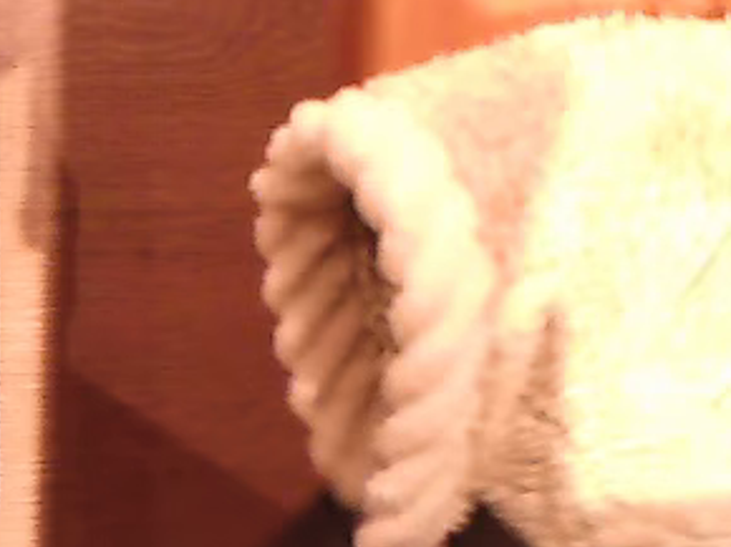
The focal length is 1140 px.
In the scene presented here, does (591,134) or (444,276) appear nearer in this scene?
(444,276)

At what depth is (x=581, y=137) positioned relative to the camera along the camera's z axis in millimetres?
131

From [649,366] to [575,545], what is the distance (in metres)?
0.023

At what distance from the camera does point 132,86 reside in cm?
86.1

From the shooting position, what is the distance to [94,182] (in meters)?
0.855

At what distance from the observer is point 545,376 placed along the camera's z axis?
0.133 m

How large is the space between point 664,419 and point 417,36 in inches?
2.18

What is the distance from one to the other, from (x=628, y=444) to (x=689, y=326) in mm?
17

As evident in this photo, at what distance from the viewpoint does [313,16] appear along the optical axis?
2.930 feet

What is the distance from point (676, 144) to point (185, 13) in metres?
0.777

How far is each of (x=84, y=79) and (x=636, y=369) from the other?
0.769 m

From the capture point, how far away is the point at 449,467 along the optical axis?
10.7 centimetres

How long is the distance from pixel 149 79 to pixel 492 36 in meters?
0.758

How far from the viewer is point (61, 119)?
0.848 metres

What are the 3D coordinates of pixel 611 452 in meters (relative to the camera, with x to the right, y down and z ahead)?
(0.029, 0.021, 0.136)

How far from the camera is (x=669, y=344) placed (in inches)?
5.54

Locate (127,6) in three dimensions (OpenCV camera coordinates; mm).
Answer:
(-178, -200, 860)

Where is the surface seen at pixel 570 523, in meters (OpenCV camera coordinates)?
(0.024, 0.030, 0.135)

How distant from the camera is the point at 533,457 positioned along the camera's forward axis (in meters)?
0.133
